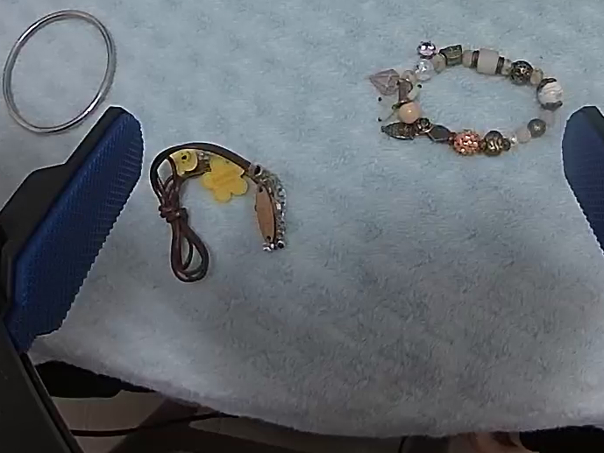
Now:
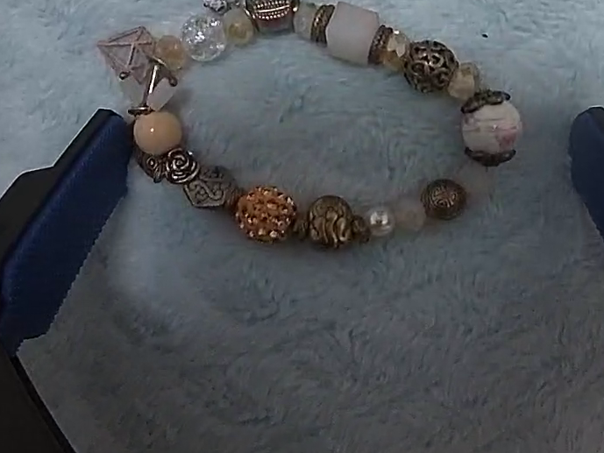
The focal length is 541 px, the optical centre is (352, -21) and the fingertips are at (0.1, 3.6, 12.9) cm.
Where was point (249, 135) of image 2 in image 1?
[450, 109]
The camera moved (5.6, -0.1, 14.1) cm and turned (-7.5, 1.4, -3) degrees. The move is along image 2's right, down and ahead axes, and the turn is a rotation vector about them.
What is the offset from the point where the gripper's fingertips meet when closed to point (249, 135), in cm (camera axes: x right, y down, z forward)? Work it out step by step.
Same point in image 1: (450, 109)
Lens distortion: small
Corrected for the turn = (450, 109) rotated by (7.5, -1.4, 3) degrees = (429, 40)
Disparity in x = 429 - 249 = 180 px
Pixels from centre = 429 - 352 = 77 px
Depth = (focal length * move right - pixels from centre * move ahead) / disparity = (541 * 5.6 - 77 * 14.1) / 180 = (3029.6 - 1085.7) / 180 = 1943.9 / 180 = 10.8 cm
Right of the camera ≈ -2.1 cm
Down from the camera ≈ 3.3 cm
From the fingertips = (right, down, depth) - fingertips = (-2.1, 3.3, 10.8) - (0.1, 3.6, 12.9) = (-2.2, -0.3, -2.1) cm
Between the fingers? maybe
